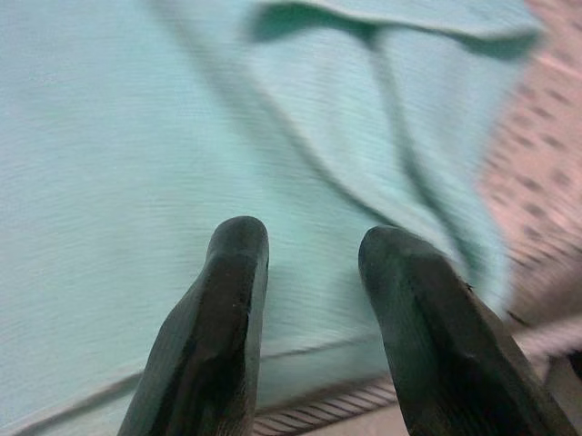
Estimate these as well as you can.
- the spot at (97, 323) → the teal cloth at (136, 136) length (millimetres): 73
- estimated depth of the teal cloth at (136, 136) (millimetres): 146
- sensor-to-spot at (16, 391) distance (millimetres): 108
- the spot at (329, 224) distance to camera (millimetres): 128
